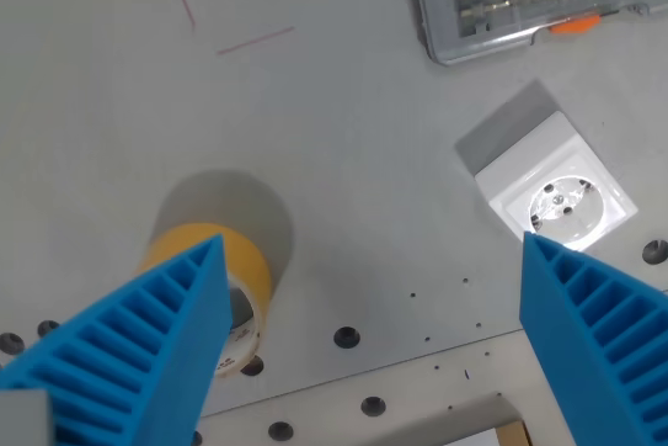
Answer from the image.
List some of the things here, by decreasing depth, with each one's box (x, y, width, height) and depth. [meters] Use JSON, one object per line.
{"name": "yellow tape roll", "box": [139, 223, 134, 154], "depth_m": 0.448}
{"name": "white power socket", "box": [475, 112, 162, 138], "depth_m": 0.412}

